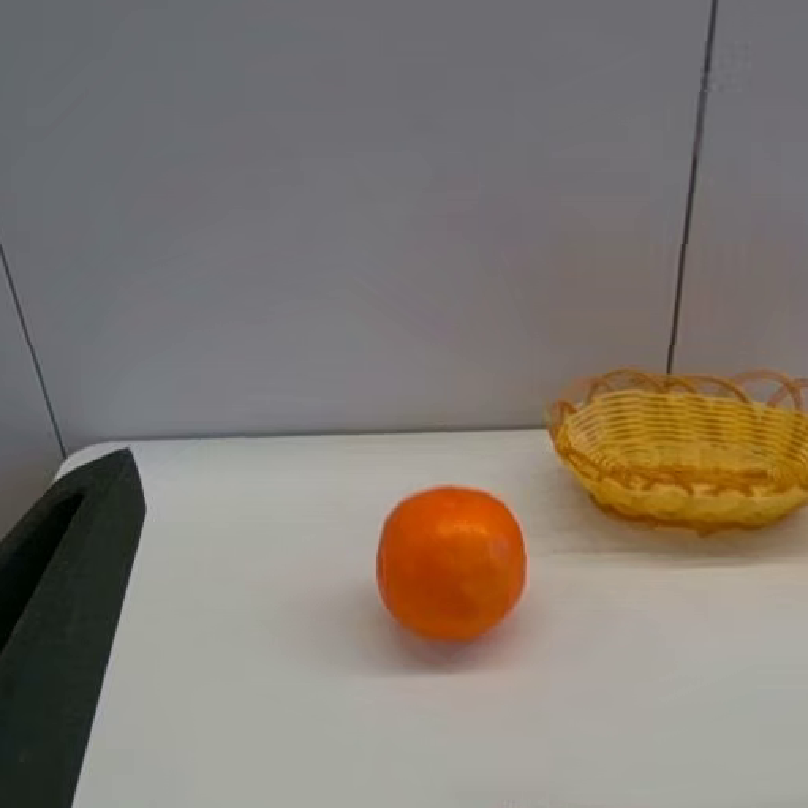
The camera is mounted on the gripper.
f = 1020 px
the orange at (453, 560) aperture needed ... 7.3 cm
